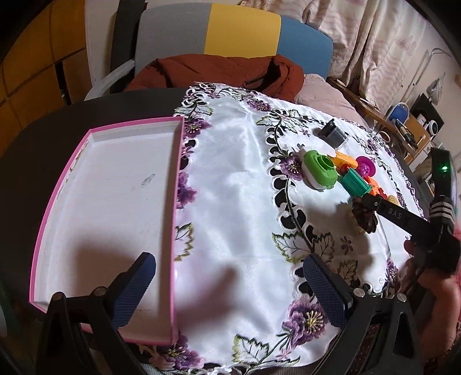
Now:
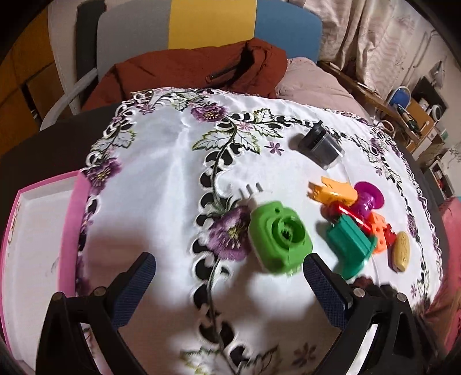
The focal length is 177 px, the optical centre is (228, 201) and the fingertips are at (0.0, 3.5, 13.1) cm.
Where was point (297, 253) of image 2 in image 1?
[333, 172]
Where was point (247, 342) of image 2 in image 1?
[313, 224]
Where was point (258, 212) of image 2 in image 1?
[308, 154]
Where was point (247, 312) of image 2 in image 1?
[309, 206]
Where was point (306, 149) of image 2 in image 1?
[323, 136]
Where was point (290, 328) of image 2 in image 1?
[332, 220]
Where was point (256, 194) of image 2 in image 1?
[304, 147]
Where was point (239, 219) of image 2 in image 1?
[294, 161]
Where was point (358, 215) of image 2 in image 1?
[359, 174]
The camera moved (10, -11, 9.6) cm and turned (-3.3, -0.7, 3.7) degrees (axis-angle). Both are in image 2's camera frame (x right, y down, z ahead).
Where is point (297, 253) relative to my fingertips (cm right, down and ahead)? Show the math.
In image 1: (333, 172)
Lens distortion: too large to triangulate
Depth by eye ≈ 13.5 cm
Right of the camera ≈ 5.7 cm
Down from the camera ≈ 4.3 cm
Offset = (right, down, depth) − fingertips = (5.7, 4.3, 13.5) − (0.0, 3.5, 13.1) = (5.7, 0.8, 0.4) cm
Would closing now pinch that exact spot? no
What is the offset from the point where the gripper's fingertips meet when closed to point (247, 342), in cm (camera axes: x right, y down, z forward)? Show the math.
In image 1: (313, 224)
Lens distortion: too large to triangulate
Depth by eye ≈ 11.9 cm
Right of the camera ≈ 1.6 cm
Down from the camera ≈ 12.4 cm
Offset = (right, down, depth) − fingertips = (1.6, 12.4, 11.9) − (0.0, 3.5, 13.1) = (1.6, 8.9, -1.2) cm
Would closing now pinch that exact spot? no
